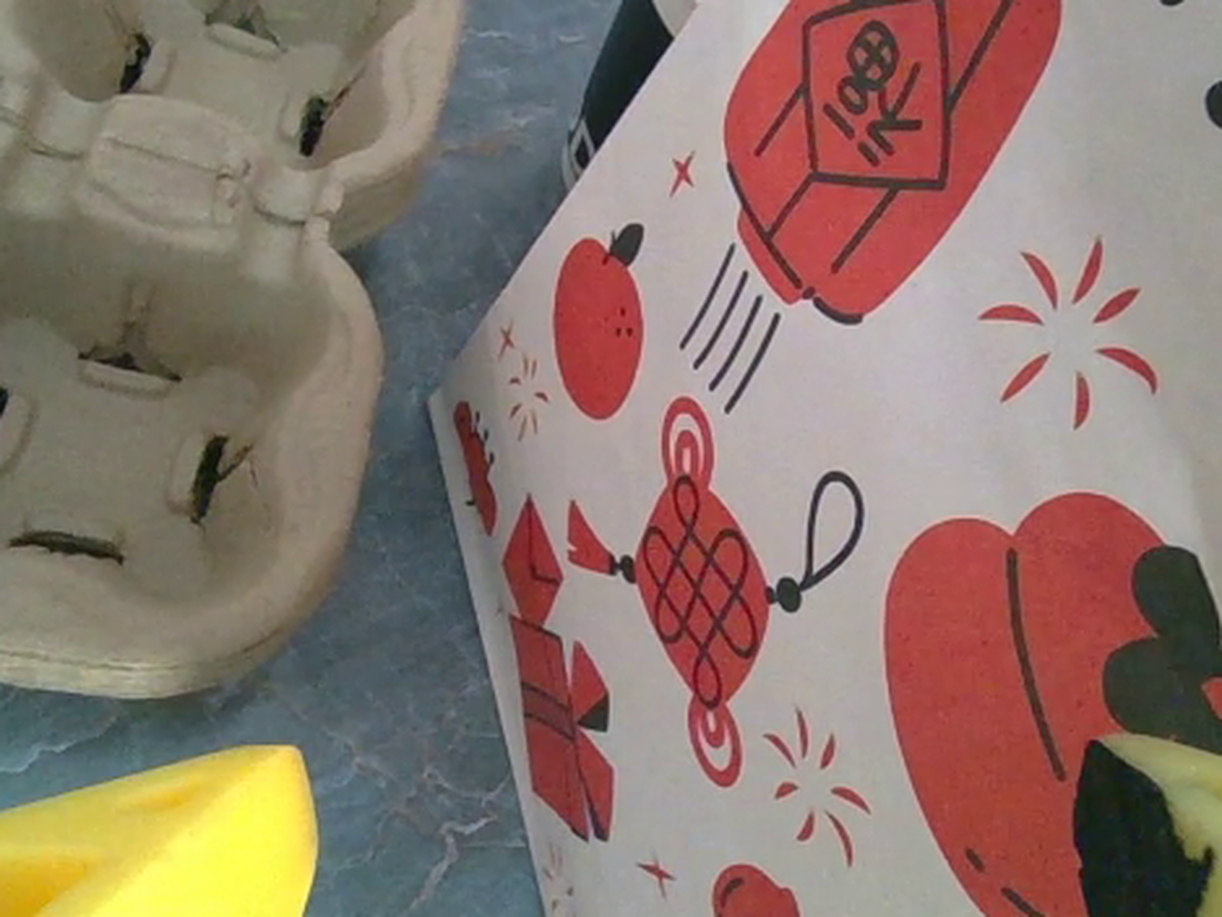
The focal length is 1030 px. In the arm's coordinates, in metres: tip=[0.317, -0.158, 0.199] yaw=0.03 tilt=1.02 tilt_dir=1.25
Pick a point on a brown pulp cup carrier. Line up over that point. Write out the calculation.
Brown pulp cup carrier: pixel (118, 334)
Spot straight below the gripper: (316, 880)
Gap right in the picture ≈ -0.069 m
Gap up in the picture ≈ 0.112 m
Picture right, in the arm's axes = (cos(yaw), sin(yaw)) = (cos(0.03), sin(0.03)) = (1.000, 0.030)
Picture up, in the arm's axes = (-sin(yaw), cos(yaw)) = (-0.030, 1.000)
Move = gap right · picture right + gap up · picture up = -0.069 · (1.000, 0.030) + 0.112 · (-0.030, 1.000) = (-0.072, 0.110) m
Goal = tip + move = (0.317, -0.158) + (-0.072, 0.110) = (0.245, -0.048) m
Length of the move = √((-0.072)² + 0.110²) = 0.131 m
Lined up before the move (within 0.02 m)? 0.131 ≥ 0.02, so no
